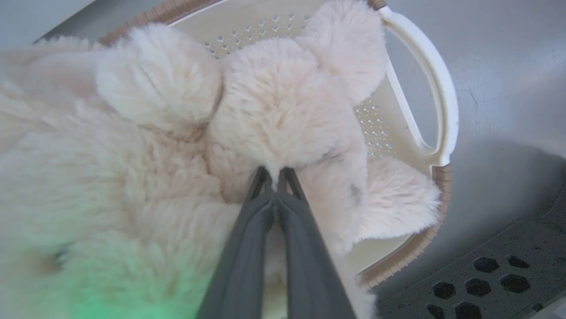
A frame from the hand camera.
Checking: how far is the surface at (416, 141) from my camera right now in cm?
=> 17.1
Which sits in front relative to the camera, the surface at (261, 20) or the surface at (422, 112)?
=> surface at (261, 20)
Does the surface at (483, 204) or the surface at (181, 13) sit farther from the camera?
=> surface at (483, 204)
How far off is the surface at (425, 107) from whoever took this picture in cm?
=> 31.1
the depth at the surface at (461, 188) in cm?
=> 32.8
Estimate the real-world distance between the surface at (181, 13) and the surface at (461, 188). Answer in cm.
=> 42.3
